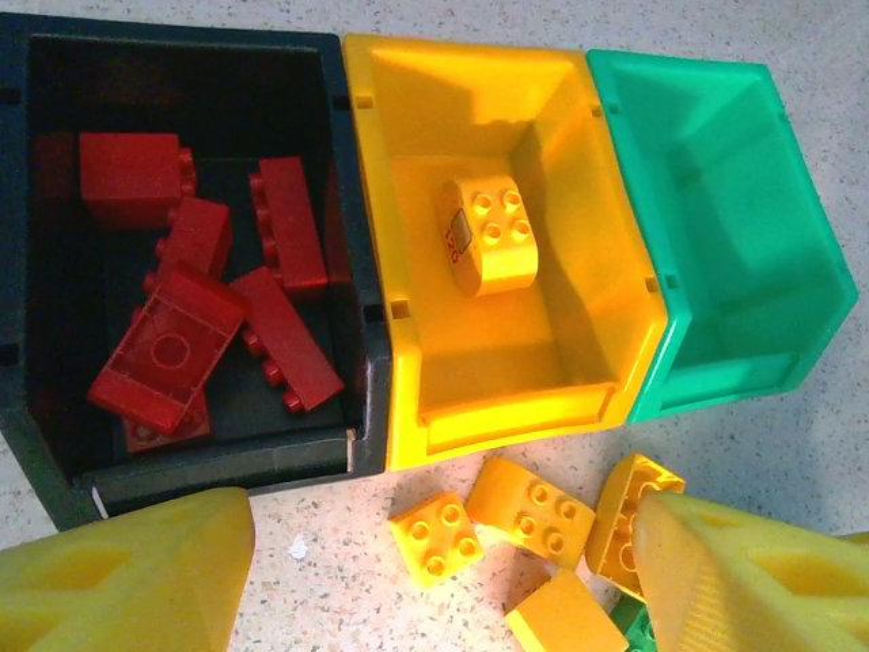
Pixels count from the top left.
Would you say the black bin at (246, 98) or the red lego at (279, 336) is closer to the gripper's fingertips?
red lego

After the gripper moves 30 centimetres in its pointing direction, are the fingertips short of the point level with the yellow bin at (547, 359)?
no

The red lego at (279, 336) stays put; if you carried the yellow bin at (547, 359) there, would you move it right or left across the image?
left

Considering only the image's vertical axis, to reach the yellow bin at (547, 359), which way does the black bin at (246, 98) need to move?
down

